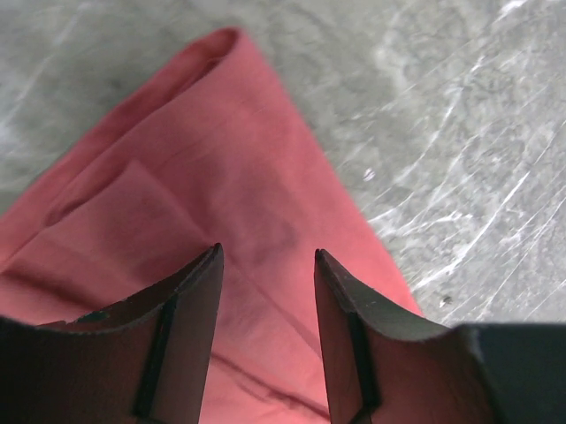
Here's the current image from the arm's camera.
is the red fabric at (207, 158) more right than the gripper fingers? no
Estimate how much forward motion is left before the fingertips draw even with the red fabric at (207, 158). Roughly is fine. Something like 20 mm.
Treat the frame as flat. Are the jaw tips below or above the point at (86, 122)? The jaw tips appear below the point at (86, 122) in the frame.
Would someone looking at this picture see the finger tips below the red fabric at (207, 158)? Yes.
